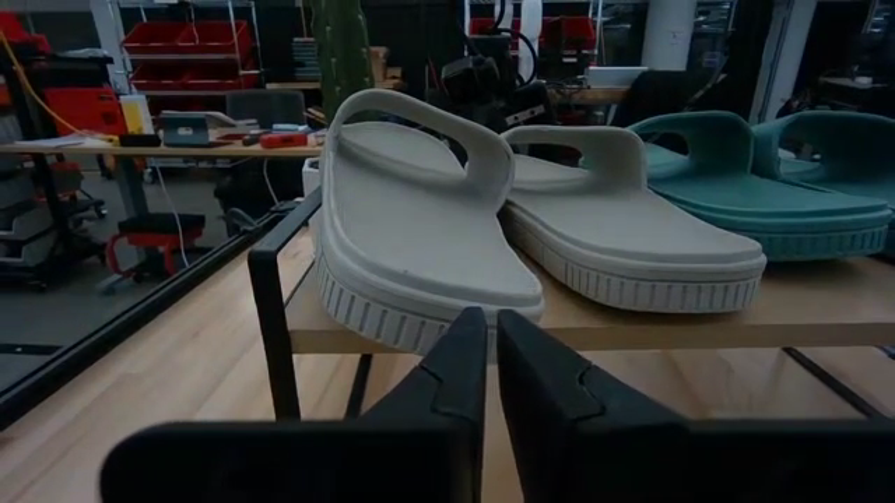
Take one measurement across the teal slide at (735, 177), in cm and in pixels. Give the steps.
Physical size ≈ 15.9 cm
Endpoints: (641, 122), (866, 254)
Apparent size = √((866 - 641)² + (254 - 122)²) = 261 px
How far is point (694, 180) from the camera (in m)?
0.335
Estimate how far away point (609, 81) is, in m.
2.351
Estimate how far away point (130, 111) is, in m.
2.414
